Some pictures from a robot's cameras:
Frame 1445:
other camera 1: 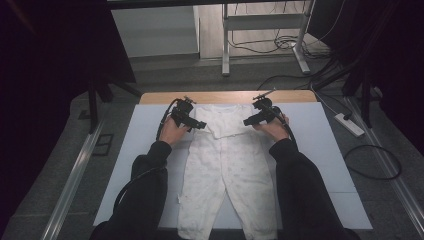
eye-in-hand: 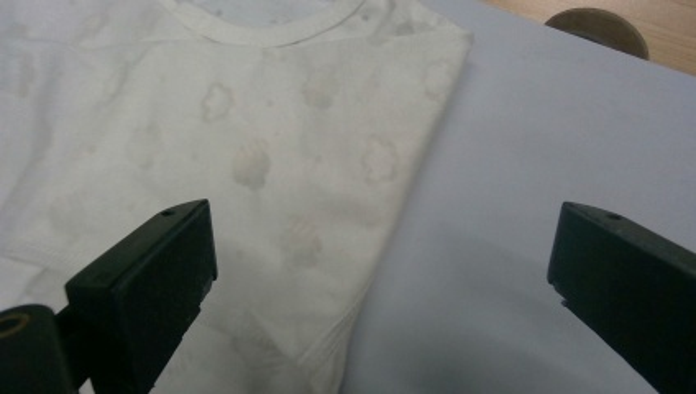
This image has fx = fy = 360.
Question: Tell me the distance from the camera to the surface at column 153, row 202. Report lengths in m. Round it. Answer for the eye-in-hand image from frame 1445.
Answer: 0.13 m

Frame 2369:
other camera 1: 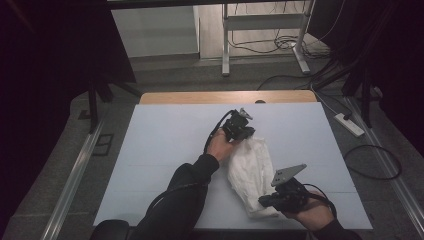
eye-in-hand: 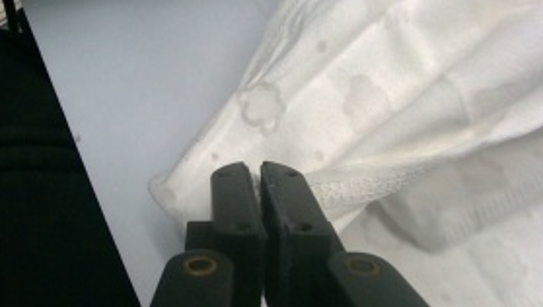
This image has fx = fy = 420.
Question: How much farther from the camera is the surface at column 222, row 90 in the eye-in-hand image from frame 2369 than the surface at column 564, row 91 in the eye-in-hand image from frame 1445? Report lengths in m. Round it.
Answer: 0.05 m

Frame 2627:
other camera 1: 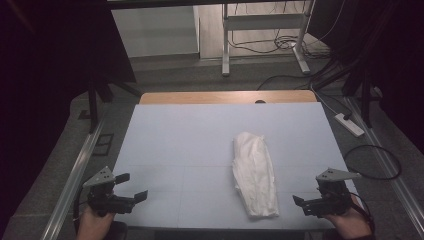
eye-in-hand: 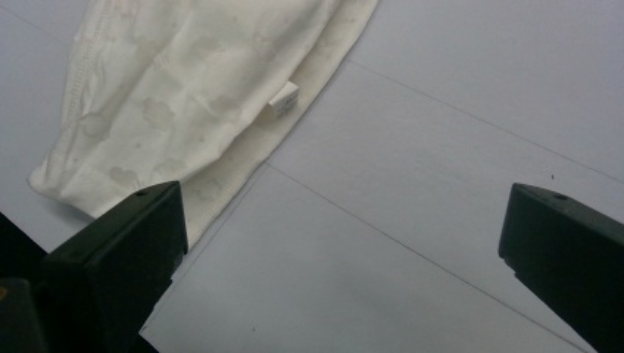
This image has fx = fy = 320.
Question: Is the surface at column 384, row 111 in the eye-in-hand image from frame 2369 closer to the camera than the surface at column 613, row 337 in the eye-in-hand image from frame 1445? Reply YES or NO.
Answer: NO

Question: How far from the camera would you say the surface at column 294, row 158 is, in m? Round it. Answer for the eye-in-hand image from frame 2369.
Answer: 0.14 m

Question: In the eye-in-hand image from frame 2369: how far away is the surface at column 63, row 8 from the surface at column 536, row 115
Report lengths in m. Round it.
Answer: 0.22 m

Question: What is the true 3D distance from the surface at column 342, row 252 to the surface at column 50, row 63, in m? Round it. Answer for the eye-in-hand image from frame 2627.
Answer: 0.24 m

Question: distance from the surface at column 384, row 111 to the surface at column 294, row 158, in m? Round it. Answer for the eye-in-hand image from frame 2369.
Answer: 0.03 m

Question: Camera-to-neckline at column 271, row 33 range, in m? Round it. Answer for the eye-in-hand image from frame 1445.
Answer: 0.15 m

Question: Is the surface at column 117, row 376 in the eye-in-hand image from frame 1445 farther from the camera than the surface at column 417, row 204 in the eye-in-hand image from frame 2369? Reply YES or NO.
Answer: NO

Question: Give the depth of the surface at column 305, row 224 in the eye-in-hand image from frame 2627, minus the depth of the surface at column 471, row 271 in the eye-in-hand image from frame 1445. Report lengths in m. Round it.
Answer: 0.05 m

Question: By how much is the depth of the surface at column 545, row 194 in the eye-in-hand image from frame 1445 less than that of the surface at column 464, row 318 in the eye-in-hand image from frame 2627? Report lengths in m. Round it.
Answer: 0.02 m

